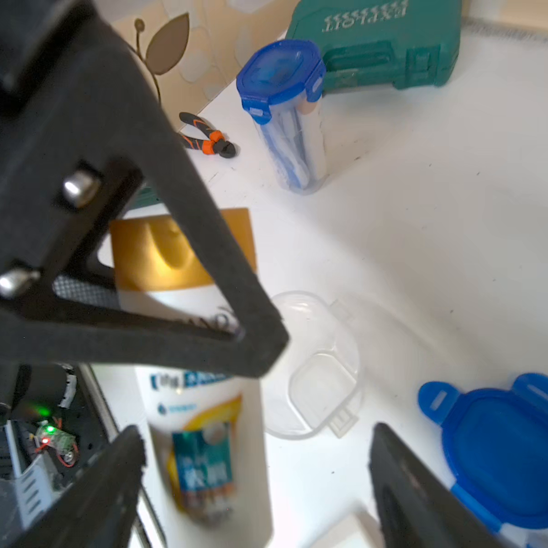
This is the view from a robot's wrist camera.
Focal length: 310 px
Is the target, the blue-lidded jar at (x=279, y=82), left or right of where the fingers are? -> I'm going with right.
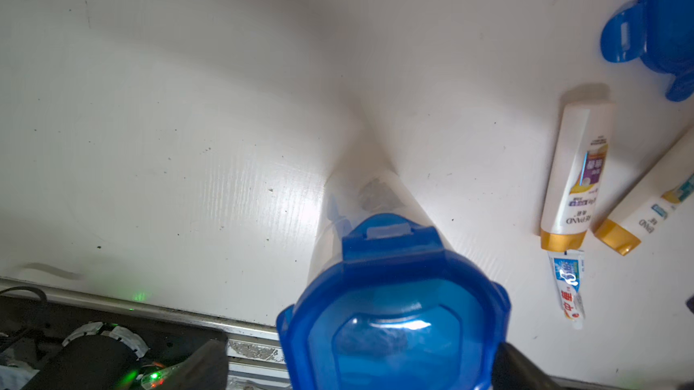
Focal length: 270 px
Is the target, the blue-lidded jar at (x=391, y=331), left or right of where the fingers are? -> I'm going with right.
